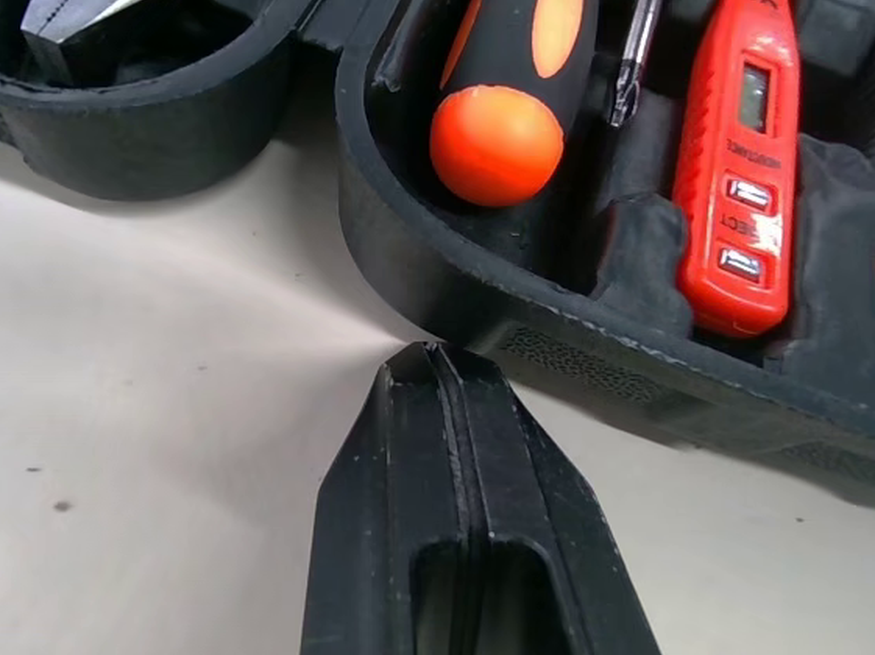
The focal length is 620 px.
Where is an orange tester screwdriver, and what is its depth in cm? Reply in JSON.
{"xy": [733, 144], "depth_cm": 9.9}
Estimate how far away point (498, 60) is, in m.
0.094
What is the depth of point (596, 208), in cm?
9.9
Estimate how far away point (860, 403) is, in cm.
8.0
